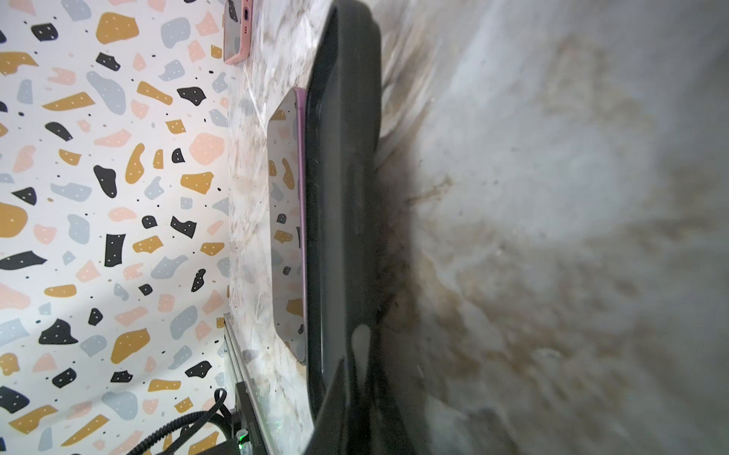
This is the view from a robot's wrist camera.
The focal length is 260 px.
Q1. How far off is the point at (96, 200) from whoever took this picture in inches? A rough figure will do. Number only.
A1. 17

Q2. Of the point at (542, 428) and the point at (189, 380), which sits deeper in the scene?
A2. point at (189, 380)

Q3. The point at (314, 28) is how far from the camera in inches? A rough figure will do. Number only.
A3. 6

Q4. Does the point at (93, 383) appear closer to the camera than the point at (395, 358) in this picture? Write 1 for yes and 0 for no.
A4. 0

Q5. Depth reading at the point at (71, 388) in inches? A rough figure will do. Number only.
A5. 16

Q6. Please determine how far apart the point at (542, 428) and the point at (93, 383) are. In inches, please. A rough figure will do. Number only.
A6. 26

